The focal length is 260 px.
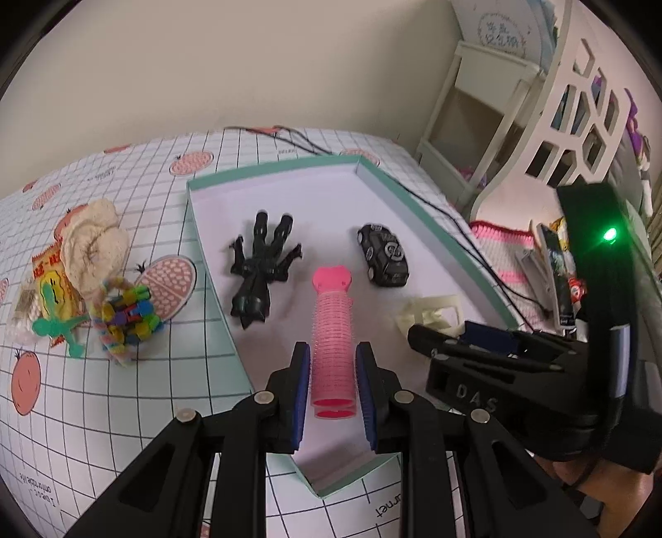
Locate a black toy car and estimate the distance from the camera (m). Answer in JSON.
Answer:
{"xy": [384, 260], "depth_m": 0.207}

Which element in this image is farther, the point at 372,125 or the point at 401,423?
the point at 372,125

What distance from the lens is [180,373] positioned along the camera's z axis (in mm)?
148

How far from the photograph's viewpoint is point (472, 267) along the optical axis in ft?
0.760

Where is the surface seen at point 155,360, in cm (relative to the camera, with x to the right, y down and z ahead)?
(-12.7, 5.5, 14.8)

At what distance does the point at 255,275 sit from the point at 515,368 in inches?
6.63

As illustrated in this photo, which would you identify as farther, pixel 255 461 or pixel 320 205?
pixel 320 205

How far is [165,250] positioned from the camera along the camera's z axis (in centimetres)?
20.3

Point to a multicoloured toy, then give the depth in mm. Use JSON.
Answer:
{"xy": [124, 314], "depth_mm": 127}

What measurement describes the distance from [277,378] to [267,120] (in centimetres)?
49.2

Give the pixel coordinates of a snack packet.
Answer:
[53,282]

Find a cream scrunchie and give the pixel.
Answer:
(92, 243)

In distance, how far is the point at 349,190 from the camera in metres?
0.302

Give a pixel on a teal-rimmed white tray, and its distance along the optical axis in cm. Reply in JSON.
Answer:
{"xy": [269, 172], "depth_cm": 26.9}

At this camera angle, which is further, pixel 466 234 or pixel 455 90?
pixel 455 90

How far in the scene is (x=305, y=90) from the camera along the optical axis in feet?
1.242

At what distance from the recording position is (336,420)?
0.498ft

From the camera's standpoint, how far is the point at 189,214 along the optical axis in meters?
0.234

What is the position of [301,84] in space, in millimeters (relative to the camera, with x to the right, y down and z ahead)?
(-53, -376, 366)

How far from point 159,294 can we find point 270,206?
14.4cm

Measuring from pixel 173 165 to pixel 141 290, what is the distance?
0.785 feet

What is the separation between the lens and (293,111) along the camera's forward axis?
0.411 m

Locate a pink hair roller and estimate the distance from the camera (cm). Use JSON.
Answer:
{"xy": [332, 331], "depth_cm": 14.2}
